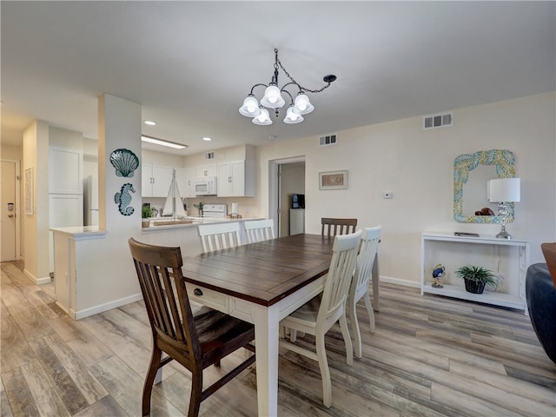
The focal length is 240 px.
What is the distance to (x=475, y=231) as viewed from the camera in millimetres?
3088

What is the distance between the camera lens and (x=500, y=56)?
199 cm

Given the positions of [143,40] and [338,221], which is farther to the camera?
[338,221]

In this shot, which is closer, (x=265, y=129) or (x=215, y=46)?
(x=215, y=46)

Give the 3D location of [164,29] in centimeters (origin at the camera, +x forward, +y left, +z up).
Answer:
(169, 80, 126)

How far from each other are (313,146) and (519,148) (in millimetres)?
2749

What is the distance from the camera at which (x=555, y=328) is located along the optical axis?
162 centimetres

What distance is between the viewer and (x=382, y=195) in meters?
3.72

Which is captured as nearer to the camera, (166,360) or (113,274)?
(166,360)

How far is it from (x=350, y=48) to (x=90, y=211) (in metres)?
4.88

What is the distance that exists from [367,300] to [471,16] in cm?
226

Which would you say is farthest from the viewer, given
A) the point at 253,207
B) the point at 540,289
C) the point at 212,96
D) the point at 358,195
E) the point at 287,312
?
the point at 253,207

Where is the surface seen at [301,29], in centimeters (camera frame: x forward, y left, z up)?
(167, -17, 125)

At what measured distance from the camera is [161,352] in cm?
141

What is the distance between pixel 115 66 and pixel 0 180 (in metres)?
4.90

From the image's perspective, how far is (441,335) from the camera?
7.23 ft

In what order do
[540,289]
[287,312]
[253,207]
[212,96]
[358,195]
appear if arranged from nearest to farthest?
[287,312] → [540,289] → [212,96] → [358,195] → [253,207]

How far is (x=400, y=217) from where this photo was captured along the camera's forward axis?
11.8 ft

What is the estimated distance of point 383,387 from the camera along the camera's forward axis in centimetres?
159

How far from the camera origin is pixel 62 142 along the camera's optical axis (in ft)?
12.9

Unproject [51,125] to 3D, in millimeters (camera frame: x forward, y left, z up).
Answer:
(3730, 3516, 1289)

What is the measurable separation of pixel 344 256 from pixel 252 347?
849 millimetres

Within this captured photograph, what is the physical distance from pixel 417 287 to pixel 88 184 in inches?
231
